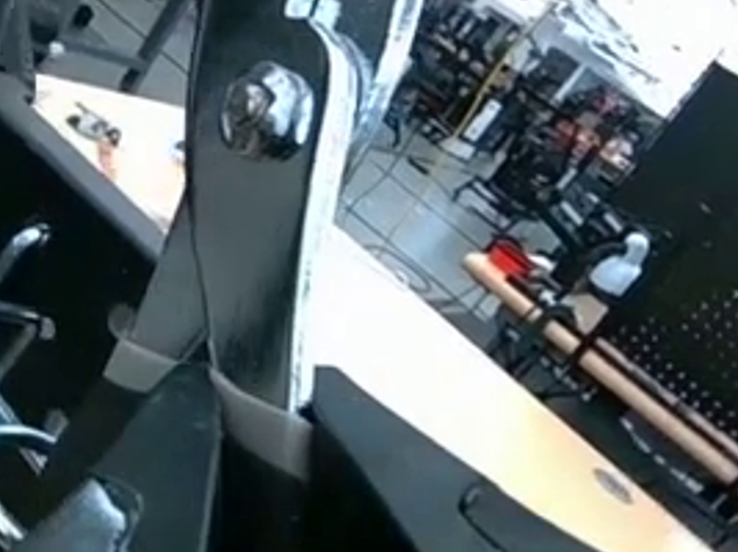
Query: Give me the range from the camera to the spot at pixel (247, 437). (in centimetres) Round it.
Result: 9
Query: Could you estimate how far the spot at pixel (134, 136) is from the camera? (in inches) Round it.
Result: 58
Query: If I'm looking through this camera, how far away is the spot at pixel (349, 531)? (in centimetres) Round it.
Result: 8
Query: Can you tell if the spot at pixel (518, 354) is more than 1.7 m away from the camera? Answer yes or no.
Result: Yes.
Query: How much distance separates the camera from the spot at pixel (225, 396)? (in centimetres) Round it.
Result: 9
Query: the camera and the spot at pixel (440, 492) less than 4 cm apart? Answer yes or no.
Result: No.
